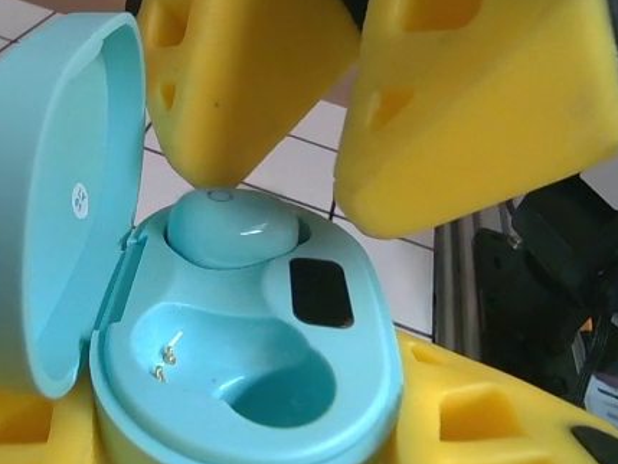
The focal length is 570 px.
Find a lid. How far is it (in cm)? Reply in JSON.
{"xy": [32, 182], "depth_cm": 5.1}
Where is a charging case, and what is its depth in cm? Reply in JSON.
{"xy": [247, 381], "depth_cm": 7.4}
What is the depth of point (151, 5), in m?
0.11
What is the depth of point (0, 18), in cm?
69.4
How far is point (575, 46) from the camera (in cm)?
6.2
